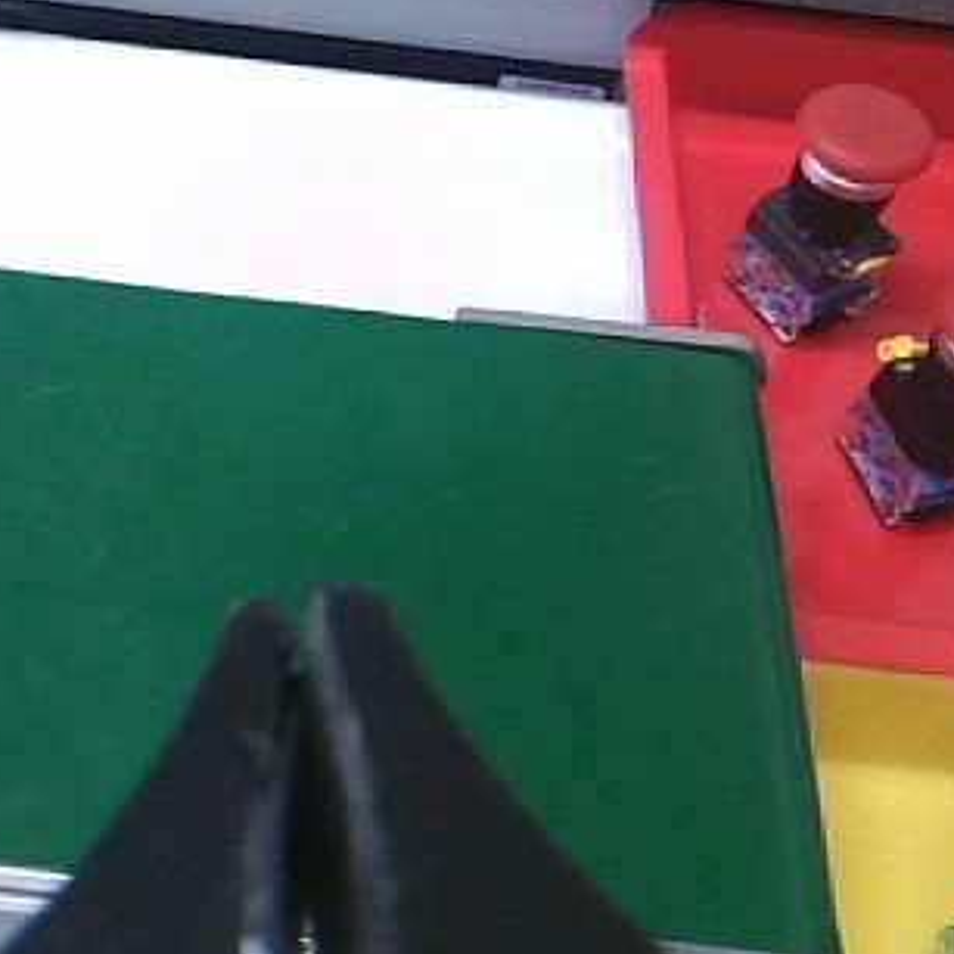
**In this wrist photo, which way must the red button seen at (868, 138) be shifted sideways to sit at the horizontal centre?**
left

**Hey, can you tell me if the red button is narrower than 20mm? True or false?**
false

